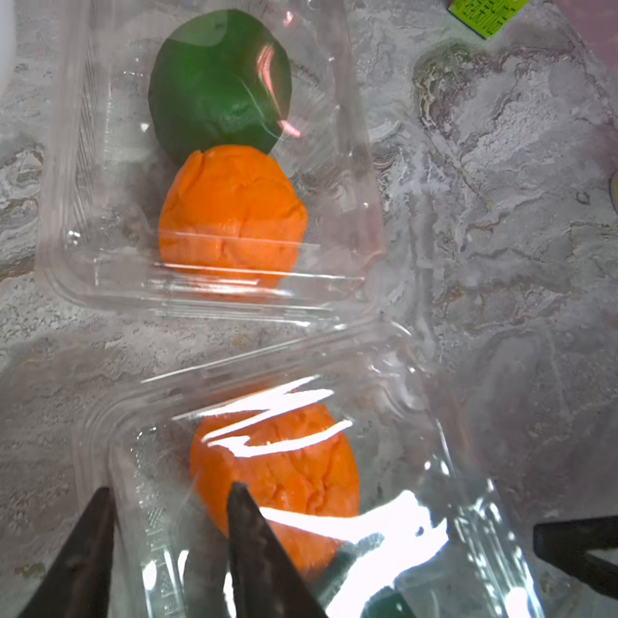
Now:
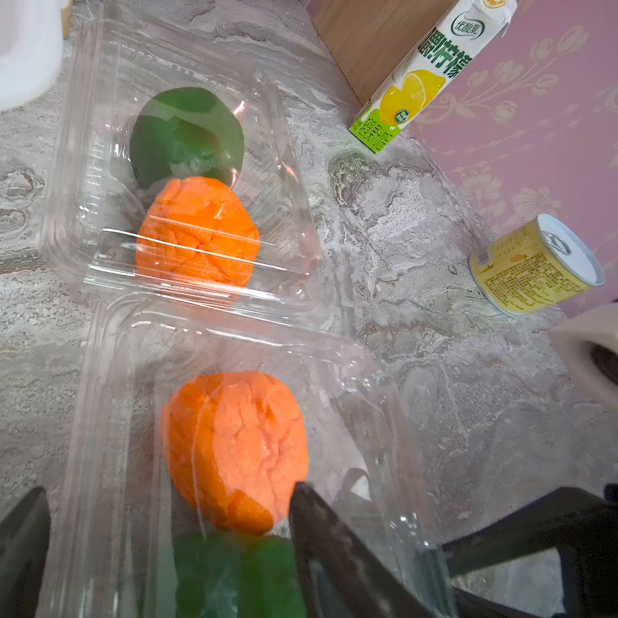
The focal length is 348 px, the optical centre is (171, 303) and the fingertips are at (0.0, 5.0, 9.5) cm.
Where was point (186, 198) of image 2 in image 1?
[207, 185]
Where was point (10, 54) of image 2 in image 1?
out of view
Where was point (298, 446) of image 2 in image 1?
[344, 478]
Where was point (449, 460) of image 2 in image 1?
[541, 450]
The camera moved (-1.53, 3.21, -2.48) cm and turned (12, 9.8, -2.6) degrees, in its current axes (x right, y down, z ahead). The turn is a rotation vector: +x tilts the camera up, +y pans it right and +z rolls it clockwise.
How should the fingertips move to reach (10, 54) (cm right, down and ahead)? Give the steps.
Same point in image 1: out of view, so can't triangulate
Estimated depth ~ 9.9 cm
Right of the camera ~ -4.6 cm
Down from the camera ~ -6.7 cm
From the fingertips = (right, down, depth) - fingertips = (-4.6, -6.7, 9.9) - (0.0, 5.0, 9.5) = (-4.6, -11.7, 0.4) cm
Is that point where the fingertips would close? no
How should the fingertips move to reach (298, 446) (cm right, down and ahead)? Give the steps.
Same point in image 1: (344, 478)
Lens distortion: small
With the camera's turn undone = (344, 478) rotated by (-12, -9.8, 2.6) degrees = (283, 572)
Shift in y = 572 - 446 = 126 px
Pixels from centre = 572 - 303 = 269 px
Depth = (focal length * move down - pixels from centre * move ahead) / shift = (348 * 3.21 - 269 * (-2.48)) / 126 = (1117.08 - (-667.12)) / 126 = 1784.2 / 126 = 14.2 cm
Right of the camera ~ 5.2 cm
Down from the camera ~ 5.5 cm
From the fingertips = (right, down, depth) - fingertips = (5.2, 5.5, 14.2) - (0.0, 5.0, 9.5) = (5.2, 0.5, 4.7) cm
Is that point where the fingertips would close? no
